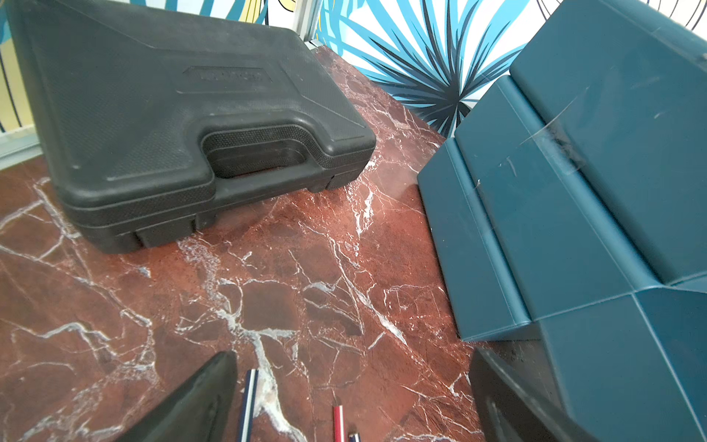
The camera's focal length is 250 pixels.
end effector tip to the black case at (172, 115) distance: 0.182 meters
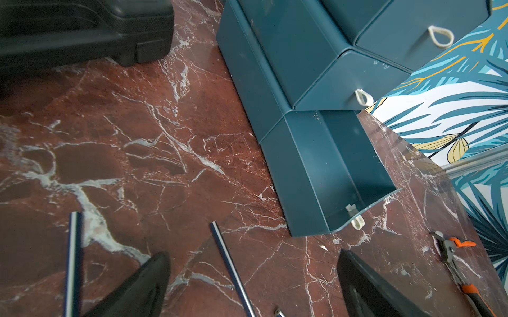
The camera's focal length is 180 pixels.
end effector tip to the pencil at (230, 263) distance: 0.088 meters
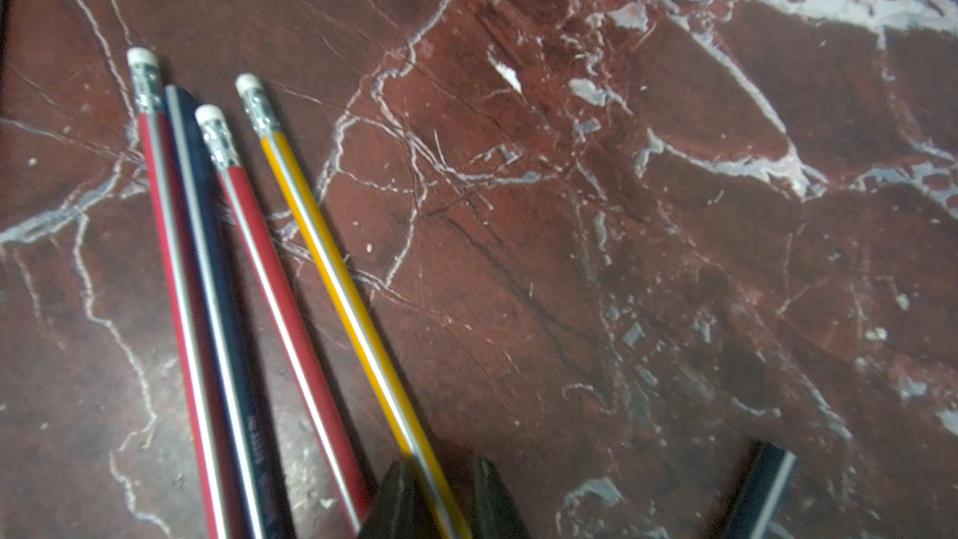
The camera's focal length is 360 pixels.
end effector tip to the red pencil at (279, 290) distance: 0.065 meters
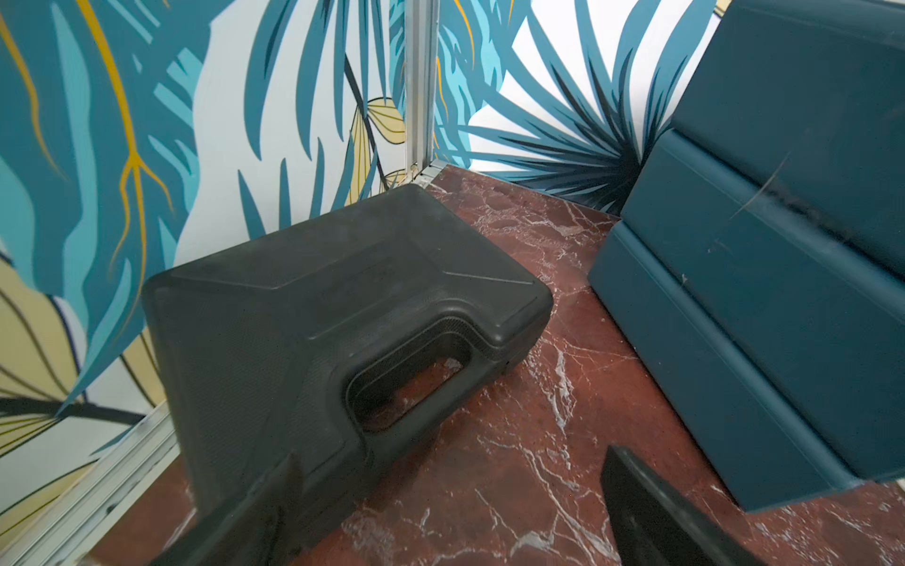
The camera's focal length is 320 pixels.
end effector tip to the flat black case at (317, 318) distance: 0.139 meters
